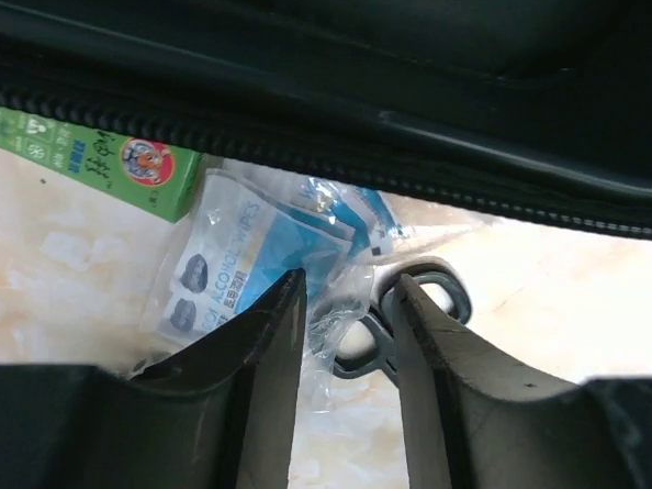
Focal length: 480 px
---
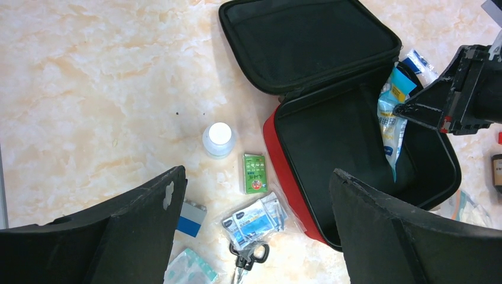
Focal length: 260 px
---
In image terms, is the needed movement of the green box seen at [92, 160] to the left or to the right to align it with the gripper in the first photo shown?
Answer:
Right.
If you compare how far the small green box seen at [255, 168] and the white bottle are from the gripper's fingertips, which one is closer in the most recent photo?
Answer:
The white bottle.
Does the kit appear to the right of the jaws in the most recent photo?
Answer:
Yes.
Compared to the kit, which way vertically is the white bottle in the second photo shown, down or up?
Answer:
Down.
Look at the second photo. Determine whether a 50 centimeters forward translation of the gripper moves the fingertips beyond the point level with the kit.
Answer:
Yes.
